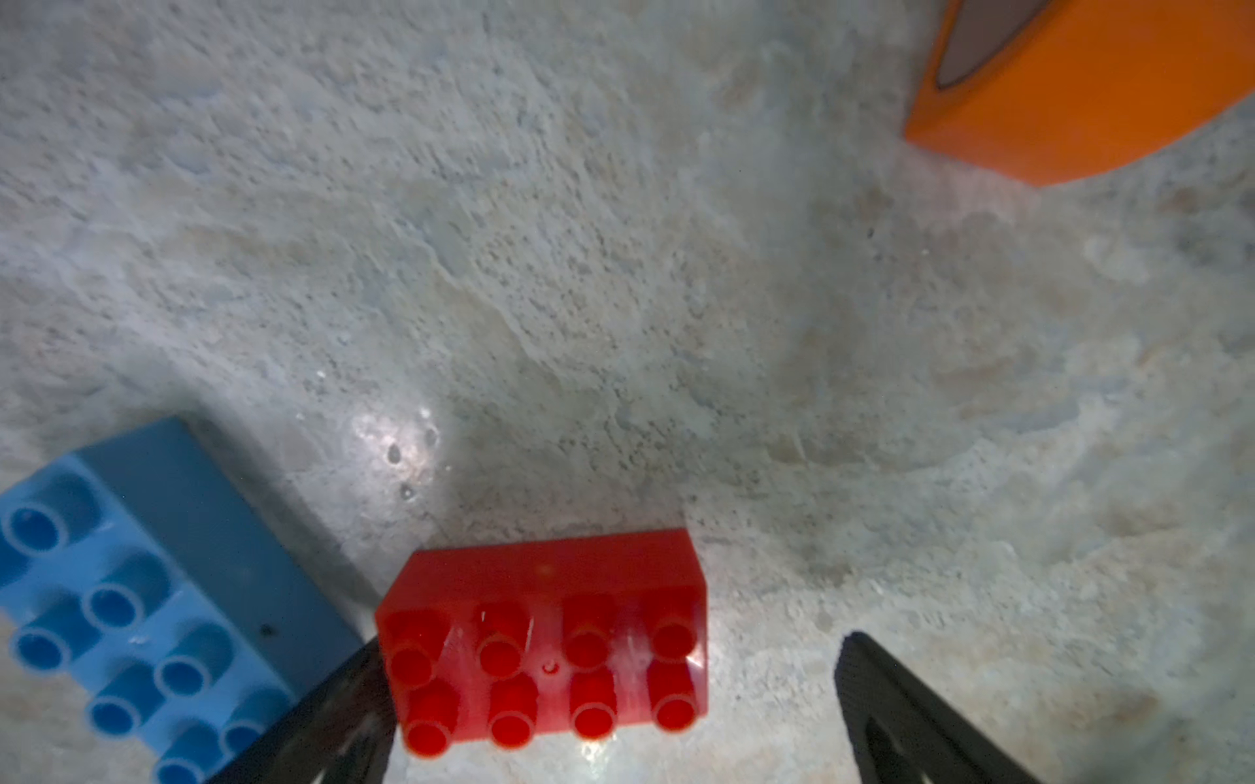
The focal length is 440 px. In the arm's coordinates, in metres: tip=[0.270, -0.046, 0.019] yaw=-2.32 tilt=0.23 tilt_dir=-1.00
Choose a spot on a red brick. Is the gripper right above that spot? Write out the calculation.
Red brick: at (544, 637)
Going straight down, the gripper lands at: (620, 649)
Gap right in the picture: about -0.016 m
Gap up in the picture: about 0.008 m
Picture right, in the arm's axes = (cos(yaw), sin(yaw)) = (cos(-2.32), sin(-2.32)) = (-0.681, -0.732)
Picture up, in the arm's axes = (-sin(yaw), cos(yaw)) = (0.732, -0.681)
Move = gap right * picture right + gap up * picture up = -0.016 * (-0.681, -0.732) + 0.008 * (0.732, -0.681) = (0.017, 0.006) m
New position = tip + move = (0.270, -0.046) + (0.017, 0.006) = (0.287, -0.040) m
Distance to move = sqrt(0.017^2 + 0.006^2) = 0.018 m
Lined up (within 0.02 m)? 0.018 < 0.02, so yes
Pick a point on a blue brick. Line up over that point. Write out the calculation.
Blue brick: at (156, 611)
Going straight down, the gripper lands at: (620, 649)
Gap right in the picture: about -0.088 m
Gap up in the picture: about 0.017 m
Picture right, in the arm's axes = (cos(yaw), sin(yaw)) = (cos(-2.32), sin(-2.32)) = (-0.681, -0.732)
Picture up, in the arm's axes = (-sin(yaw), cos(yaw)) = (0.732, -0.681)
Move = gap right * picture right + gap up * picture up = -0.088 * (-0.681, -0.732) + 0.017 * (0.732, -0.681) = (0.072, 0.053) m
New position = tip + move = (0.270, -0.046) + (0.072, 0.053) = (0.342, 0.007) m
Distance to move = sqrt(0.072^2 + 0.053^2) = 0.089 m
Lined up before moving (within 0.02 m)? 0.089 >= 0.02, so no
